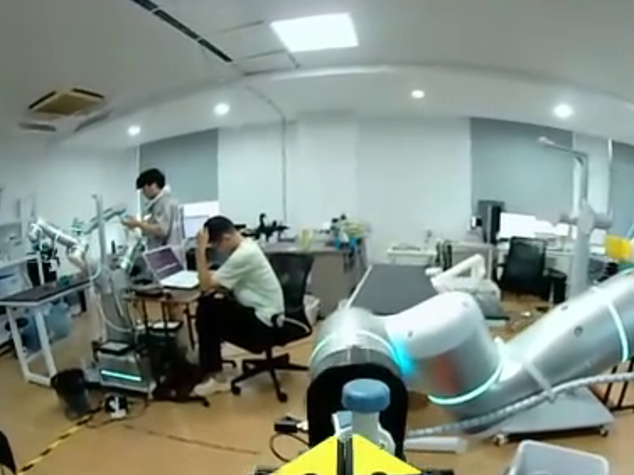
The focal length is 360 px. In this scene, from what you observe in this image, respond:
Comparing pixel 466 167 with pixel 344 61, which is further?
pixel 466 167

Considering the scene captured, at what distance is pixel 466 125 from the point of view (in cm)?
461.2

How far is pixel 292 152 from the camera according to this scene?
16.998 ft

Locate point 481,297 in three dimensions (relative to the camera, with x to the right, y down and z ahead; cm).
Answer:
(75.5, 25.6, 150.7)

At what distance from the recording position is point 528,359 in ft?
1.075

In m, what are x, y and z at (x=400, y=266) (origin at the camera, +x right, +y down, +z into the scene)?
(0.586, 0.201, 2.467)

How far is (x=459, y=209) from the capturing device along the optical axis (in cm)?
473.0

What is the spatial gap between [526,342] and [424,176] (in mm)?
4706

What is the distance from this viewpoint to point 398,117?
4774mm

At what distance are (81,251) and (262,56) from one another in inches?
88.44

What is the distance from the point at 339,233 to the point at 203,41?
231.5 cm

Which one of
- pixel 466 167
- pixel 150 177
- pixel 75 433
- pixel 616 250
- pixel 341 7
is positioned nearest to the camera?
pixel 75 433

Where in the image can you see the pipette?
(368, 401)

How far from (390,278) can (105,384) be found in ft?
6.964

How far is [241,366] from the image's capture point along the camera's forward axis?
2490mm

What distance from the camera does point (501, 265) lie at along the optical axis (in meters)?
3.803

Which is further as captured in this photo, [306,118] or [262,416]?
[306,118]

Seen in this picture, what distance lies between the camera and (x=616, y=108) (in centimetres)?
278.0
